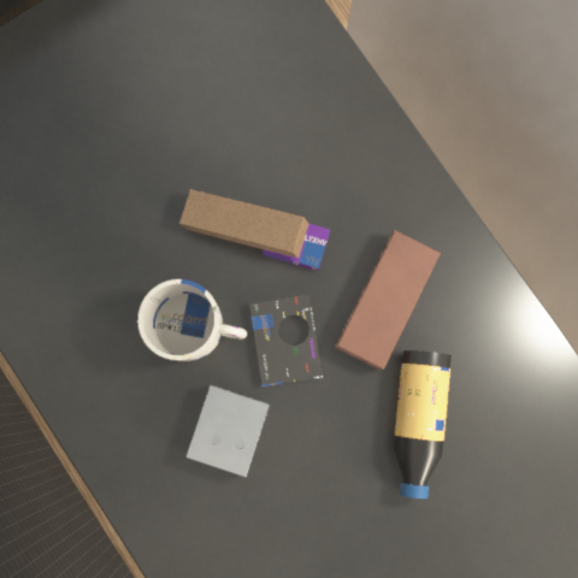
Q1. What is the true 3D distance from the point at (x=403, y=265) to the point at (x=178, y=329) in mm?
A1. 263

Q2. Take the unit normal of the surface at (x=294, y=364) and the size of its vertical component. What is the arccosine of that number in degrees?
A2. 0

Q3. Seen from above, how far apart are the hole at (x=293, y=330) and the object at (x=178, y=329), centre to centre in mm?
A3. 121

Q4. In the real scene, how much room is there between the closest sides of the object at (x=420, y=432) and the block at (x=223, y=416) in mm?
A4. 140

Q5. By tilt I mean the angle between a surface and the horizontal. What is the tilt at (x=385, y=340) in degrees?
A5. 0

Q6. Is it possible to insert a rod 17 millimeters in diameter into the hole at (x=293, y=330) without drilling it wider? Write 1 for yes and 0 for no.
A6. 1

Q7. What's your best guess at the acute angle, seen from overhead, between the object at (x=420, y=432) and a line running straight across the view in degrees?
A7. 83

